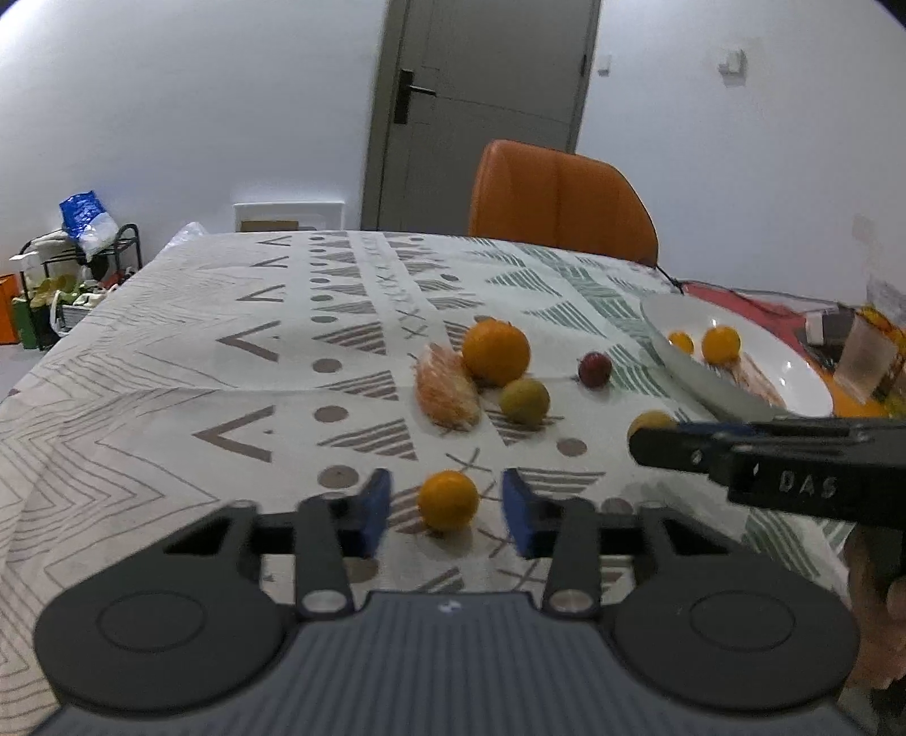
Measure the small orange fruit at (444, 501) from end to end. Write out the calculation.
Real size ≈ 2.4 cm
Edge pixels: (419, 510), (477, 491)
Apparent size = sqrt((477 - 419)^2 + (510 - 491)^2) = 61 px
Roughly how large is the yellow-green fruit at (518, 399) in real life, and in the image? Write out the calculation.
Real size ≈ 2.8 cm
Edge pixels: (500, 395), (548, 406)
Apparent size = sqrt((548 - 500)^2 + (406 - 395)^2) = 49 px
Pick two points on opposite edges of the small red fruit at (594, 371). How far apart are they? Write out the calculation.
Real size ≈ 2.5 cm
Edge pixels: (590, 388), (599, 352)
Apparent size = sqrt((599 - 590)^2 + (388 - 352)^2) = 37 px
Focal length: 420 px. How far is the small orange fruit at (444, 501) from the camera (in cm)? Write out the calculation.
Depth = focal length * real size / apparent size = 420 * 2.4 / 61 = 16.5 cm
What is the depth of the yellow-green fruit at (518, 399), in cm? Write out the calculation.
Depth = focal length * real size / apparent size = 420 * 2.8 / 49 = 24.0 cm
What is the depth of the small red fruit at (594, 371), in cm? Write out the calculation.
Depth = focal length * real size / apparent size = 420 * 2.5 / 37 = 28.4 cm
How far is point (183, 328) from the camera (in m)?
0.257
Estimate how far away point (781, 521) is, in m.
0.180
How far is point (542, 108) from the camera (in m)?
1.477
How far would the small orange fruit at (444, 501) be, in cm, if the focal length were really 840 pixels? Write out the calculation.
Depth = focal length * real size / apparent size = 840 * 2.4 / 61 = 33.0 cm
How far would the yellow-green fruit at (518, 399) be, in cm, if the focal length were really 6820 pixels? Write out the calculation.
Depth = focal length * real size / apparent size = 6820 * 2.8 / 49 = 389.7 cm
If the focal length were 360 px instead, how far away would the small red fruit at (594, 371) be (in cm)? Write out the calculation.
Depth = focal length * real size / apparent size = 360 * 2.5 / 37 = 24.3 cm
